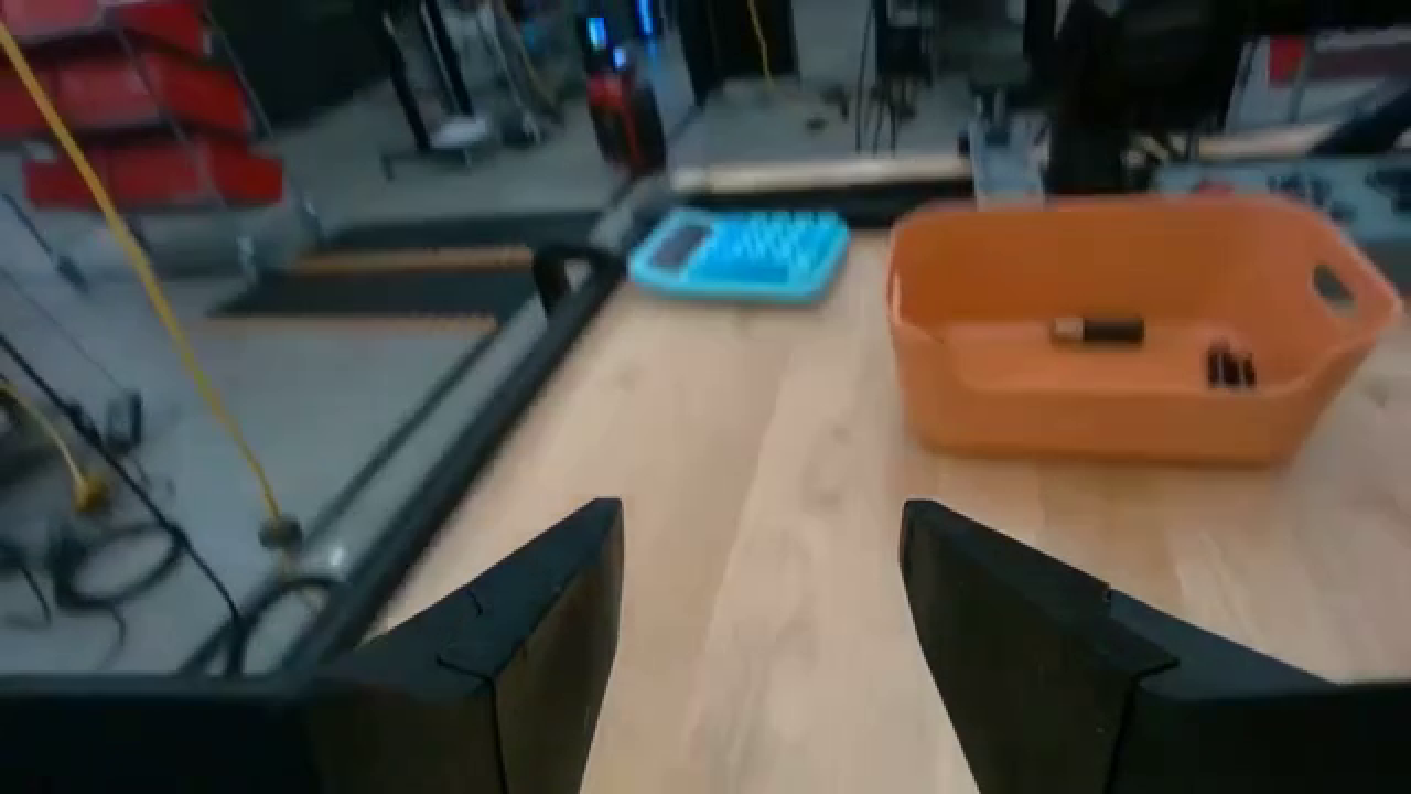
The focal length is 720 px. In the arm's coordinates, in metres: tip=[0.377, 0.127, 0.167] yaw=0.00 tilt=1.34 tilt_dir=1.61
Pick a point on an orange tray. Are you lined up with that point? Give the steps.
Orange tray: pixel (1081, 415)
Spot straight below the gripper: below the picture
Error right in the picture ≈ 0.137 m
Error up in the picture ≈ 0.189 m
Picture right, in the arm's axes = (cos(yaw), sin(yaw)) = (cos(0.00), sin(0.00)) = (1.000, 0.000)
Picture up, in the arm's axes = (-sin(yaw), cos(yaw)) = (0.000, 1.000)
Move = error right × picture right + error up × picture up = 0.137 × (1.000, 0.000) + 0.189 × (0.000, 1.000) = (0.137, 0.189) m
Goal = tip + move = (0.377, 0.127) + (0.137, 0.189) = (0.514, 0.316) m
Length of the move = √(0.137² + 0.189²) = 0.233 m
Lined up (within 0.02 m)? 0.233 ≥ 0.02, so no
